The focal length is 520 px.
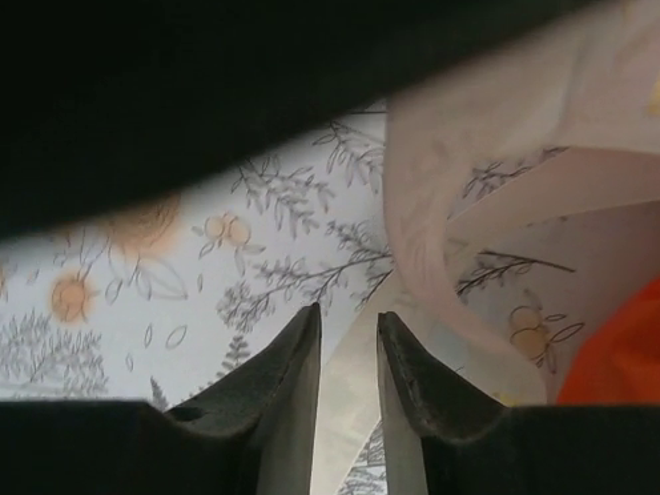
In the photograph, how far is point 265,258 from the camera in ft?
0.62

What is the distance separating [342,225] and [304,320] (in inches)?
1.96

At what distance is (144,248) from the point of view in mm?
208

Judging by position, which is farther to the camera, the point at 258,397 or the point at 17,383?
the point at 17,383

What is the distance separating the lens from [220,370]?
0.650ft

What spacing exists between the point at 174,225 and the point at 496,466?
6.98 inches

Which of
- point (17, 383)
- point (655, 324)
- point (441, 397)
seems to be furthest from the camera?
point (17, 383)

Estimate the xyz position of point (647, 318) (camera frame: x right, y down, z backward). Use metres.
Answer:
(0.068, 0.015, -0.109)

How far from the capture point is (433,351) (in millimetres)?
166

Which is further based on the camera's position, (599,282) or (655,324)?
(599,282)

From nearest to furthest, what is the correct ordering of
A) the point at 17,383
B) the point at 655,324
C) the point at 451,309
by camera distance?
the point at 655,324, the point at 451,309, the point at 17,383

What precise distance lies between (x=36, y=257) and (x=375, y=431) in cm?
16.3

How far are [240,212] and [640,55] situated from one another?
0.437 feet

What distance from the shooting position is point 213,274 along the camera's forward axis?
19.7 cm

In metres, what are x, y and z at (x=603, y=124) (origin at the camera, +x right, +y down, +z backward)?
(0.056, -0.025, -0.105)

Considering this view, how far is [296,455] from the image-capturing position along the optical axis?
0.10 metres

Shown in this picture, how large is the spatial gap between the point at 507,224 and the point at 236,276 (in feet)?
0.32

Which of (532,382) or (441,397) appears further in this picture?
(532,382)

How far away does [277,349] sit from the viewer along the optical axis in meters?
0.11

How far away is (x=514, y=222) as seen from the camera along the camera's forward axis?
15.5 centimetres

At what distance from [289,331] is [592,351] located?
0.245 feet

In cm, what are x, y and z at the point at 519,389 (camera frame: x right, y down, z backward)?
(5.8, 4.3, -15.7)

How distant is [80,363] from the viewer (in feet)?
0.74
